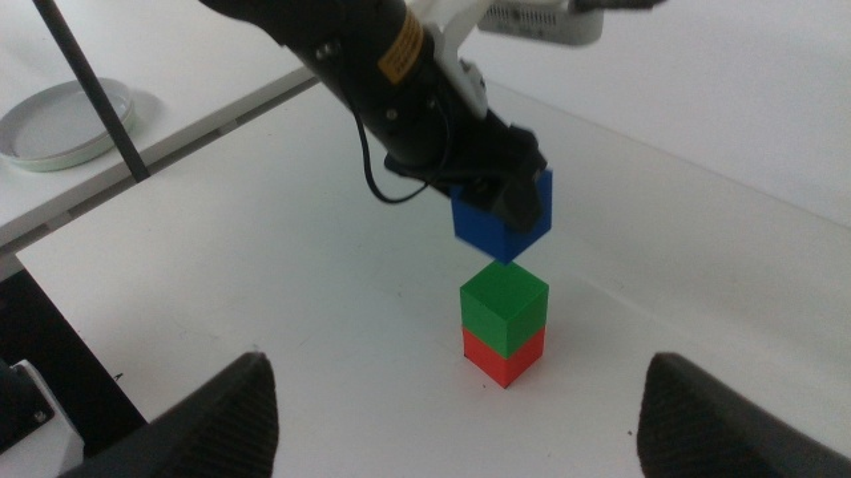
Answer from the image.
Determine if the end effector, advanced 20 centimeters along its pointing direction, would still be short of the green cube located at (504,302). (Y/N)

Y.

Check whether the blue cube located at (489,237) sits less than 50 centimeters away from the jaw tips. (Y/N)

Y.

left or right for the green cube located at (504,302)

Right.

